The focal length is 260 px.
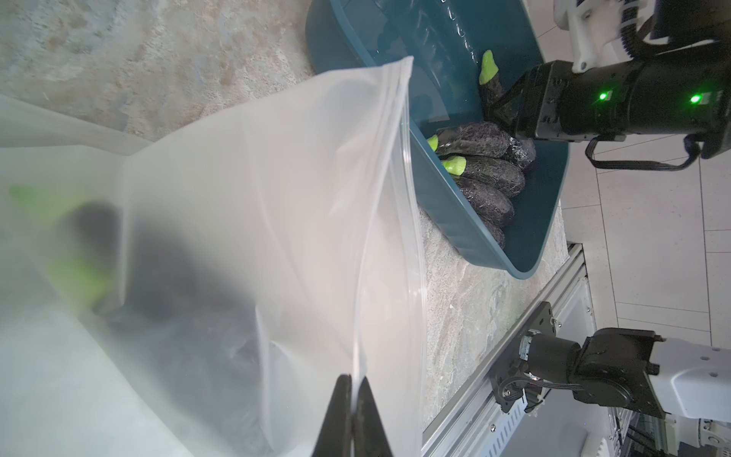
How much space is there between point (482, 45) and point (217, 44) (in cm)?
33.0

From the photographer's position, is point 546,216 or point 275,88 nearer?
point 275,88

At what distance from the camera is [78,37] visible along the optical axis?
0.145 meters

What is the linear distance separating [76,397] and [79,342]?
2.8 cm

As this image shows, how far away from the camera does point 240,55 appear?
0.628 ft

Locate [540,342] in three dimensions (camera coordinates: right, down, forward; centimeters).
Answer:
(27.6, 14.2, 37.8)

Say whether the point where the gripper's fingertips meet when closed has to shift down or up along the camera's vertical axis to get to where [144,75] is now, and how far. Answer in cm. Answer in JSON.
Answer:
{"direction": "up", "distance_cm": 14.7}

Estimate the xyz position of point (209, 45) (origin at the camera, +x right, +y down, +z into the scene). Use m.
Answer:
(-0.103, -0.129, 0.180)

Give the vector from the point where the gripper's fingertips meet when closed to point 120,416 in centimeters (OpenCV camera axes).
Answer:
(-14.1, 4.9, 5.7)

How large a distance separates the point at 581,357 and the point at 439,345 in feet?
0.632

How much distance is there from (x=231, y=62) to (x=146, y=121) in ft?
0.234

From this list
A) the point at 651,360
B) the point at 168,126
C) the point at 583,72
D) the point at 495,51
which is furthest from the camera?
the point at 495,51

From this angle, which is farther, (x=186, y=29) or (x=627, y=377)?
(x=627, y=377)

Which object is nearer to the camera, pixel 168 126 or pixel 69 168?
pixel 69 168

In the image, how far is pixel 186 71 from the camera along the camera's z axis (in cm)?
17.3

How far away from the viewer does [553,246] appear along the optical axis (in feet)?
1.639

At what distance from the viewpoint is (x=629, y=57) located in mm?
242

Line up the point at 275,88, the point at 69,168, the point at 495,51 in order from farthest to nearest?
the point at 495,51, the point at 275,88, the point at 69,168

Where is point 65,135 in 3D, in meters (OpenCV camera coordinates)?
(-0.161, -0.055, 0.142)

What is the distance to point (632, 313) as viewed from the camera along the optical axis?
545 millimetres

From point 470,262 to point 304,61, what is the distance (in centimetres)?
27.4

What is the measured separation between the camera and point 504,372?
372 millimetres

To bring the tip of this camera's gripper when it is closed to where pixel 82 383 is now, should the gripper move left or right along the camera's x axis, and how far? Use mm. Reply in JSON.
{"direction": "left", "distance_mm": 155}

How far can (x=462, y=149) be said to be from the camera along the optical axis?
0.305 m

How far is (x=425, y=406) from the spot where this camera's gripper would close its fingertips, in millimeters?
254

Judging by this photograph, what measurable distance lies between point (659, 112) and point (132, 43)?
15.35 inches

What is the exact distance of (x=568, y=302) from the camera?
514mm
